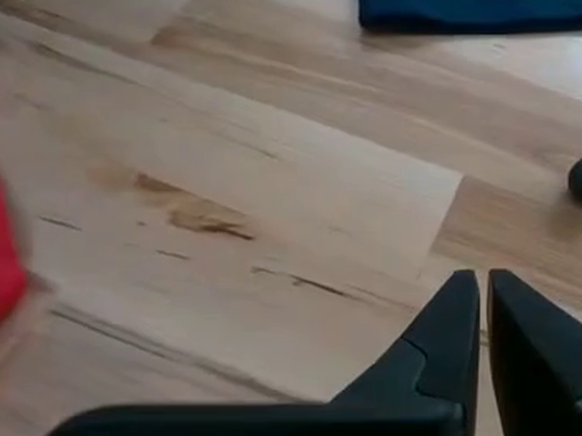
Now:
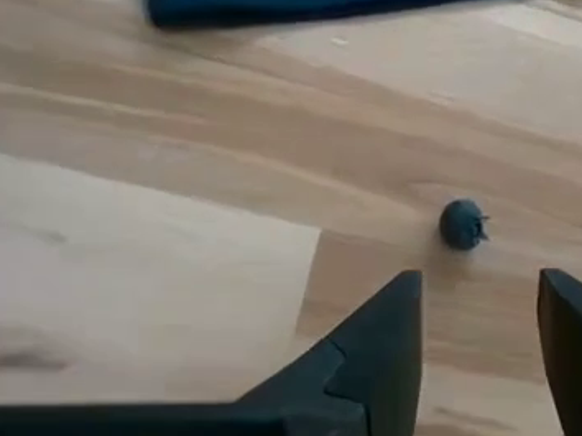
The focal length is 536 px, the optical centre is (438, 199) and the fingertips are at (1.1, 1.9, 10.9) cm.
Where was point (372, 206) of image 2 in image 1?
[508, 163]
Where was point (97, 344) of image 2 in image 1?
[279, 228]
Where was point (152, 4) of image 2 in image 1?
[361, 12]
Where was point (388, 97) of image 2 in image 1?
[532, 89]
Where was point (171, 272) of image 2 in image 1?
[342, 188]
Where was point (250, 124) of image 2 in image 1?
[419, 96]
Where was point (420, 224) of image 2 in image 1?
[549, 181]
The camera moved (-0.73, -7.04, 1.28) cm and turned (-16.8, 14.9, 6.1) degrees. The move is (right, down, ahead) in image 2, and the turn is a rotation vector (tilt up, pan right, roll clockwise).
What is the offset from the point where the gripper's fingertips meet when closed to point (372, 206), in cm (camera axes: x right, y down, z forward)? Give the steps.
In image 1: (508, 163)
Lens distortion: small
Corrected for the turn = (508, 163) rotated by (16.8, -14.9, -6.1) degrees = (354, -4)
Disparity in y = -4 − 206 = -210 px
Pixels from centre = -4 − 199 = -203 px
Depth = (focal length × move down − pixels from centre × move ahead) / disparity = (536 × (-7.04) − (-203) × 1.28) / (-210) = (-3773.44 − (-259.84)) / (-210) = -3513.6 / (-210) = 16.7 cm
Right of the camera = (x − centre x) × depth / focal length = (372 − 438) × 16.7 / 536 = -2.1 cm
Down from the camera = (y − centre y) × depth / focal length = (206 − 199) × 16.7 / 536 = 0.2 cm
Offset = (right, down, depth) − fingertips = (-2.1, 0.2, 16.7) − (1.1, 1.9, 10.9) = (-3.2, -1.7, 5.8) cm
Would closing now pinch that exact spot? no
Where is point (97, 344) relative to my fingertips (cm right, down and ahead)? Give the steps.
In image 1: (279, 228)
Lens distortion: small
Corrected for the turn = (279, 228) rotated by (16.8, -14.9, -6.1) degrees = (99, 89)
Disparity in y = 89 − 344 = -255 px
Pixels from centre = 89 − 199 = -110 px
Depth = (focal length × move down − pixels from centre × move ahead) / disparity = (536 × (-7.04) − (-110) × 1.28) / (-255) = (-3773.44 − (-140.8)) / (-255) = -3632.64 / (-255) = 14.2 cm
Right of the camera = (x − centre x) × depth / focal length = (97 − 438) × 14.2 / 536 = -9.0 cm
Down from the camera = (y − centre y) × depth / focal length = (344 − 199) × 14.2 / 536 = 3.8 cm
Offset = (right, down, depth) − fingertips = (-9.0, 3.8, 14.2) − (1.1, 1.9, 10.9) = (-10.1, 1.9, 3.3) cm
Would closing now pinch that exact spot? no
